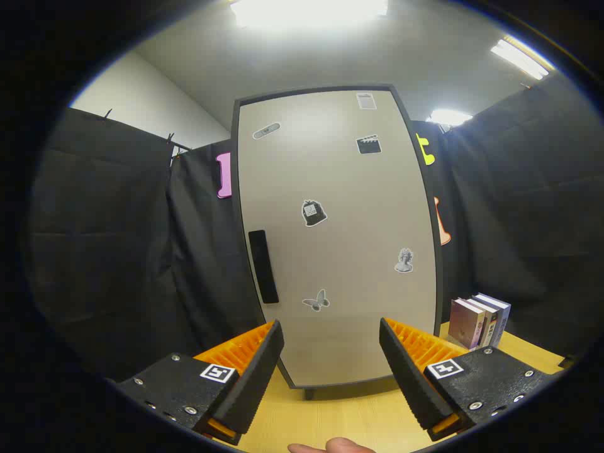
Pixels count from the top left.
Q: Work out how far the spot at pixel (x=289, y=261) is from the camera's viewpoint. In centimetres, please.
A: 32.2 centimetres
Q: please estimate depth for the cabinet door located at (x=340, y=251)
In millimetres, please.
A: 313 millimetres
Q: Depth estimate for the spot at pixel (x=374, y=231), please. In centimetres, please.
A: 30.7 centimetres
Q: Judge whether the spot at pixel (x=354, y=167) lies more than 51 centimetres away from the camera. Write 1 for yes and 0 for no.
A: 0
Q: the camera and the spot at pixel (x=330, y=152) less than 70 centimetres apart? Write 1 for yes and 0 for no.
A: 1
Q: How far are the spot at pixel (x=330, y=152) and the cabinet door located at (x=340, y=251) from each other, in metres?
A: 0.187 metres
